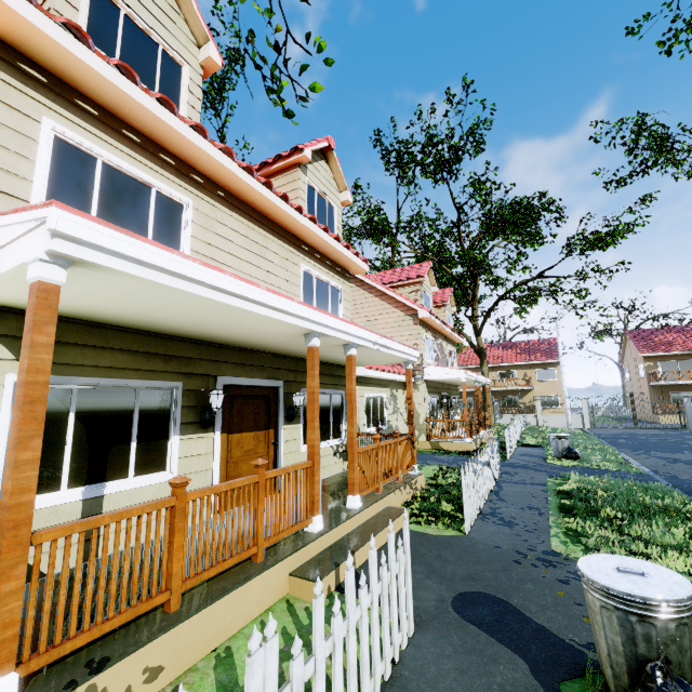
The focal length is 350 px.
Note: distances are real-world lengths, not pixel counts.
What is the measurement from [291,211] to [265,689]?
7.32 meters

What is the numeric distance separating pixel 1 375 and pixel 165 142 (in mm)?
3902

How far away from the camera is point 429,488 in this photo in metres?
8.77

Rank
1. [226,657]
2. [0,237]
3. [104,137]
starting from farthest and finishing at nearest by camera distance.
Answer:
[104,137]
[226,657]
[0,237]

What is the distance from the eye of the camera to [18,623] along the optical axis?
6.89 feet

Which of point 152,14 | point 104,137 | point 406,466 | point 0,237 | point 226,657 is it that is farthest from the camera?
point 406,466

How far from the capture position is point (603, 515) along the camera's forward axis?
20.6 ft

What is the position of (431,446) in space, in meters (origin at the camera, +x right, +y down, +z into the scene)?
(3.89, 4.52, 15.64)

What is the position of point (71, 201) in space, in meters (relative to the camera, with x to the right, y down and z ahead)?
(-3.37, -1.77, 4.25)

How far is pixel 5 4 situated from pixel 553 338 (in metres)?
49.4

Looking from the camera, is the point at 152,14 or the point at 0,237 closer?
the point at 0,237

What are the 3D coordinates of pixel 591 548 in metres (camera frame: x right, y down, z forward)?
(3.73, 3.07, 5.24)

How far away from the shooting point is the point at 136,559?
9.09 ft

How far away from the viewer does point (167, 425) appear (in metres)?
5.04

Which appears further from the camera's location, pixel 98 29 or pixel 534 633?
pixel 98 29

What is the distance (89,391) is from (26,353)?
224 centimetres

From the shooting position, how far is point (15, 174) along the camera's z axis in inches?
148

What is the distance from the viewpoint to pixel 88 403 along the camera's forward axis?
419 centimetres

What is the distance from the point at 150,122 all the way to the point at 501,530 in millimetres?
8439

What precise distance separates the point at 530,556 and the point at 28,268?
21.5 feet

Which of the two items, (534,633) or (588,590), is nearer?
(588,590)

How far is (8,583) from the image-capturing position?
2.08 meters

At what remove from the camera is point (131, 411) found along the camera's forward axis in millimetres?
4617
